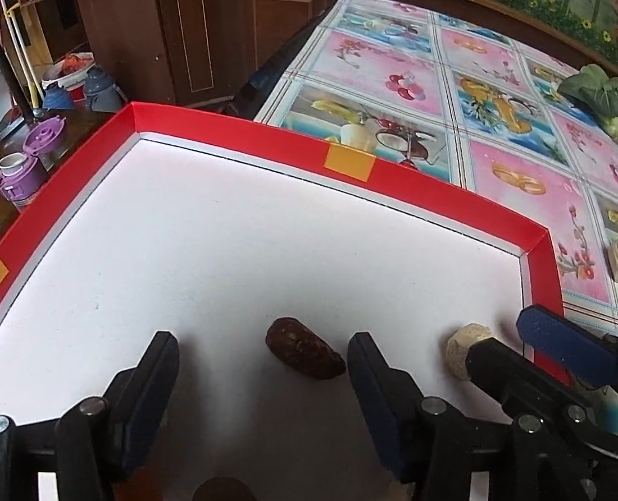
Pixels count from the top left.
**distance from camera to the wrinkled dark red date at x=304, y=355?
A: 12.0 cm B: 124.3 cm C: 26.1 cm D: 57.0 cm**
A

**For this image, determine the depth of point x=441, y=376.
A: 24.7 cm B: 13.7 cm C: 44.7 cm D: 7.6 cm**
B

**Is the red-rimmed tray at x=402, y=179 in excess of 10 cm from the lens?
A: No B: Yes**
B

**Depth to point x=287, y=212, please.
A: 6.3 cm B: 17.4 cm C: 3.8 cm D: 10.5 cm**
B

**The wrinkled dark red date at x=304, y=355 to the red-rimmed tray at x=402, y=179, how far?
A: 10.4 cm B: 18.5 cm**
A

